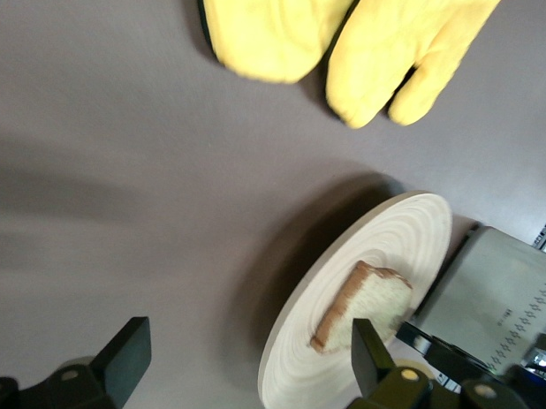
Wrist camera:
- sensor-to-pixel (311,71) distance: 9 inches
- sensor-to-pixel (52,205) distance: 7 inches
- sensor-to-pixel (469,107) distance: 16 inches
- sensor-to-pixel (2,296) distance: 7 inches
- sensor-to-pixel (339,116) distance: 10 inches
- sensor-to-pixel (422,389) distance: 4 inches
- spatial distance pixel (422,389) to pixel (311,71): 8 inches
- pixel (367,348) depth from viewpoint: 5 inches
